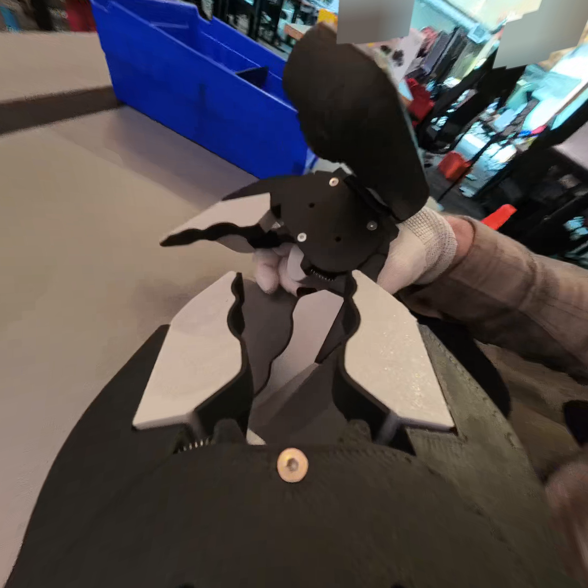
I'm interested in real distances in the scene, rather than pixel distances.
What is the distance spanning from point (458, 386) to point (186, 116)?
0.413 meters

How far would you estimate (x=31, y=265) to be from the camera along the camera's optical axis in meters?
0.179

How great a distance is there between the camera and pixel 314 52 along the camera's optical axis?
76 millimetres

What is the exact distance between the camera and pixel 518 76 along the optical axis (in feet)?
6.944

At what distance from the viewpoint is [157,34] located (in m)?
0.269

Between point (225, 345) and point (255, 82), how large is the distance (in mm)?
496

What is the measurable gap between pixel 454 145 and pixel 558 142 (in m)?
3.529

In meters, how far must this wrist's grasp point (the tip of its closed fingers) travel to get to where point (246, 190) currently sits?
0.083

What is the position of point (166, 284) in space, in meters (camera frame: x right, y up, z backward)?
(-0.108, 0.008, -0.209)

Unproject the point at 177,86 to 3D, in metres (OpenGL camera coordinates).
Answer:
(-0.144, 0.256, -0.303)

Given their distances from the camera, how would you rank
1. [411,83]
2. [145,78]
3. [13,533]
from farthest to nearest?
[411,83], [145,78], [13,533]

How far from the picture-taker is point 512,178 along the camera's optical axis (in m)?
2.104

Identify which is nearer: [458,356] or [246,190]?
[246,190]

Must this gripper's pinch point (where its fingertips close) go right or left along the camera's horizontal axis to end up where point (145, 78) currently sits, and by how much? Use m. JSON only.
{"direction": "left", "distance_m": 0.186}

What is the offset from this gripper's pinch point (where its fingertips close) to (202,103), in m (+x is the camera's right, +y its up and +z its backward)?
(-0.114, 0.227, -0.165)

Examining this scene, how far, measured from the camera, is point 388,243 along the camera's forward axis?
144mm

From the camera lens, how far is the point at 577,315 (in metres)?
0.223

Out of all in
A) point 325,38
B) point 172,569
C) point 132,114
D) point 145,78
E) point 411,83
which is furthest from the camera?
point 411,83

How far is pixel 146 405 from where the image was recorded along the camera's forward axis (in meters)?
0.064

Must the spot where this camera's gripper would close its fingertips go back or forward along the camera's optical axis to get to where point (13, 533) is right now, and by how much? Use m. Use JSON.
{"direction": "back", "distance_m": 0.032}

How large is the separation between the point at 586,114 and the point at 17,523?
28.62 inches

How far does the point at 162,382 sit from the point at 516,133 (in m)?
4.742

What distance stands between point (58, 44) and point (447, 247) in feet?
2.015

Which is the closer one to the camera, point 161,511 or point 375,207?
point 161,511

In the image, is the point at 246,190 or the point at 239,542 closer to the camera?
the point at 239,542

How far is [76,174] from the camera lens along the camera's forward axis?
24.2 centimetres

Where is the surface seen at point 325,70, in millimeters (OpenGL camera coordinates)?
(10, 68, -75)
